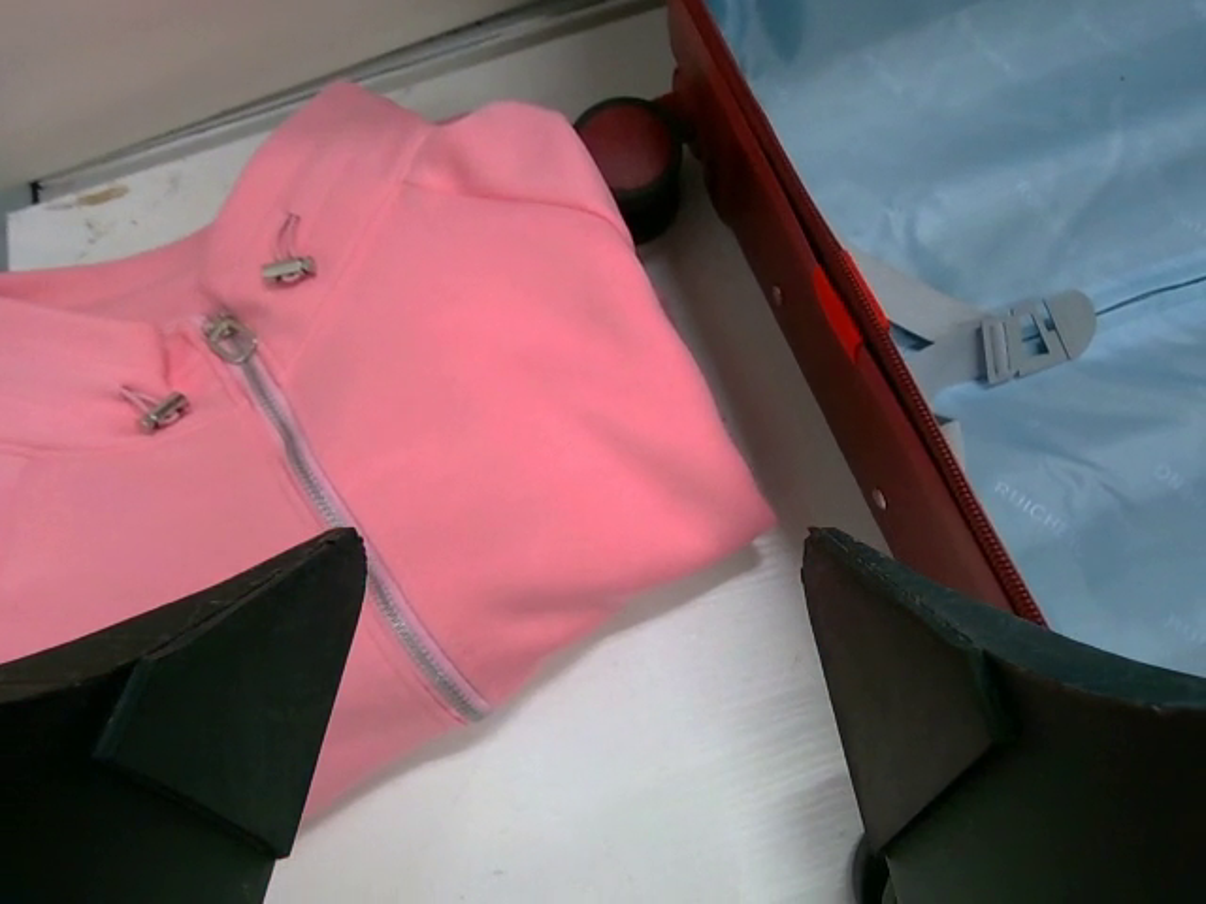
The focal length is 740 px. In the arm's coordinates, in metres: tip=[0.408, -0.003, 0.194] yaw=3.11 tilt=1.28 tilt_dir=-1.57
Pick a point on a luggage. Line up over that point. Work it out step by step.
Luggage: pixel (782, 225)
Going straight down, the gripper lands at: (636, 657)
Error right in the image: about 0.063 m
Error up in the image: about 0.136 m
Image right, in the arm's axes = (cos(yaw), sin(yaw)) = (cos(3.11), sin(3.11)) = (-1.000, 0.032)
Image up, in the arm's axes = (-sin(yaw), cos(yaw)) = (-0.032, -1.000)
Move = error right * image right + error up * image up = 0.063 * (-1.000, 0.032) + 0.136 * (-0.032, -1.000) = (-0.067, -0.134) m
Goal = tip + move = (0.408, -0.003) + (-0.067, -0.134) = (0.341, -0.137) m
Length of the move = sqrt((-0.067)^2 + (-0.134)^2) = 0.150 m
Lined up before the move (within 0.02 m)? 0.150 >= 0.02, so no
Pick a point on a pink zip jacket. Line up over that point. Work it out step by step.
Pink zip jacket: pixel (472, 375)
Going straight down, the gripper lands at: (636, 657)
Error right in the image: about -0.061 m
Error up in the image: about 0.106 m
Image right, in the arm's axes = (cos(yaw), sin(yaw)) = (cos(3.11), sin(3.11)) = (-1.000, 0.032)
Image up, in the arm's axes = (-sin(yaw), cos(yaw)) = (-0.032, -1.000)
Move = error right * image right + error up * image up = -0.061 * (-1.000, 0.032) + 0.106 * (-0.032, -1.000) = (0.058, -0.108) m
Goal = tip + move = (0.408, -0.003) + (0.058, -0.108) = (0.466, -0.111) m
Length of the move = sqrt(0.058^2 + (-0.108)^2) = 0.123 m
Lined up before the move (within 0.02 m)? 0.123 >= 0.02, so no
